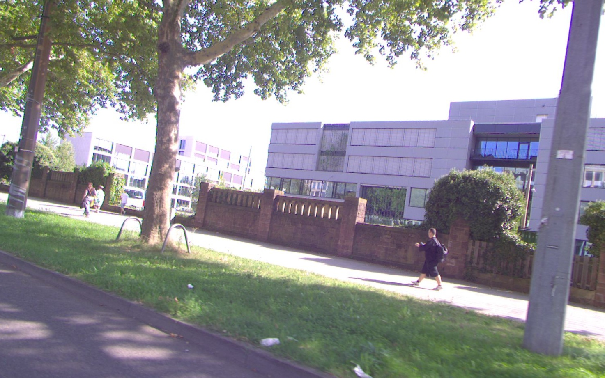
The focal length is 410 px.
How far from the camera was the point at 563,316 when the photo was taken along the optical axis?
5285 mm

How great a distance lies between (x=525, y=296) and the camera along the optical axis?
1179 cm

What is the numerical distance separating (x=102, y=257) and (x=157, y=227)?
2.24 meters

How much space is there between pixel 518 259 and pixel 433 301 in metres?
6.27

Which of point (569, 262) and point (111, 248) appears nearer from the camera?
point (569, 262)

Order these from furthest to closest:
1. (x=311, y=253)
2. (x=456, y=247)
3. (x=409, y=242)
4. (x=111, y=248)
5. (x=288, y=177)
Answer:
(x=288, y=177), (x=311, y=253), (x=409, y=242), (x=456, y=247), (x=111, y=248)

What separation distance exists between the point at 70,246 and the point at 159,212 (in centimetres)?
206

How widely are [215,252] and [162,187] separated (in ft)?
8.47

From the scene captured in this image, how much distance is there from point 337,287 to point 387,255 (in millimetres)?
7776

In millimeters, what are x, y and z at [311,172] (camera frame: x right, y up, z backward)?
(1470, 2344, -61367)

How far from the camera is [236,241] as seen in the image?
18280mm

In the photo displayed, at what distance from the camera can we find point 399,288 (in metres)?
10.3

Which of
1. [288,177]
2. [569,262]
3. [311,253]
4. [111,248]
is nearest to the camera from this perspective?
[569,262]

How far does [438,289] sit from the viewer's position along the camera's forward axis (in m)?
10.8

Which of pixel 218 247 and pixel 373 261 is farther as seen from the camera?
pixel 373 261

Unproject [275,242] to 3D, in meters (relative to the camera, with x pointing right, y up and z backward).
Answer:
(-1.24, -2.45, -19.35)

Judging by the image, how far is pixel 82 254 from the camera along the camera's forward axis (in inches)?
329

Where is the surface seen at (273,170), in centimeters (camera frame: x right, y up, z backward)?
(-450, 274, -6585)

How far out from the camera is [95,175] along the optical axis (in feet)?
97.6

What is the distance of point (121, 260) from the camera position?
8.14 m

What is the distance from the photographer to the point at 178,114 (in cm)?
1088

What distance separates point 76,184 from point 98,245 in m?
24.6

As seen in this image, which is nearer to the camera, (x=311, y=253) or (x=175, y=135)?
(x=175, y=135)
